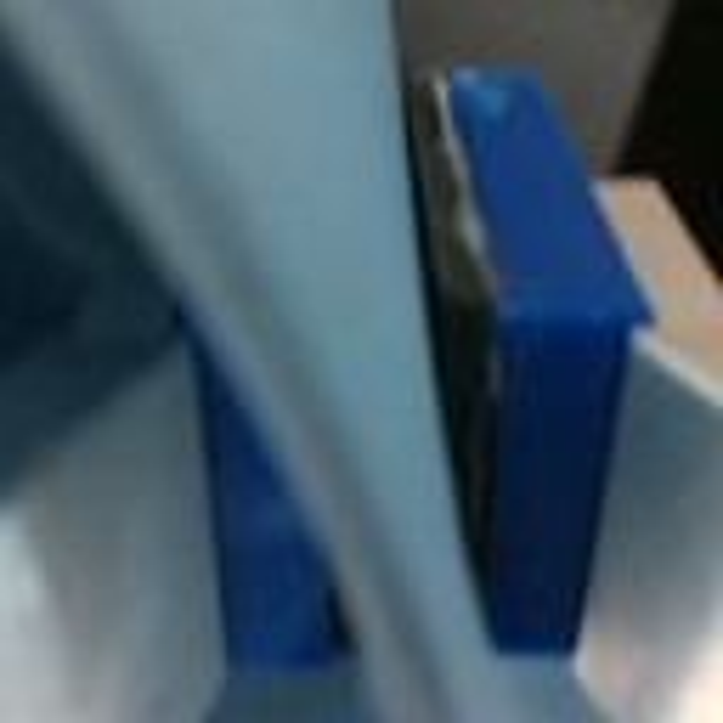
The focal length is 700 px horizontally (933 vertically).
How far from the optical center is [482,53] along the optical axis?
1.922 ft

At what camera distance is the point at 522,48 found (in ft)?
1.870

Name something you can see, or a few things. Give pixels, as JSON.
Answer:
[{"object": "pale grey band", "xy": [313, 341]}]

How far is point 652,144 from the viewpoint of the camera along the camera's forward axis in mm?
617

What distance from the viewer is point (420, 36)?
1.917 feet

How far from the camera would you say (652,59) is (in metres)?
0.592

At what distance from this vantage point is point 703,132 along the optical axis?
623mm

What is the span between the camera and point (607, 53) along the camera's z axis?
1.896ft

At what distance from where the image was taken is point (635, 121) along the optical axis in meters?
0.610
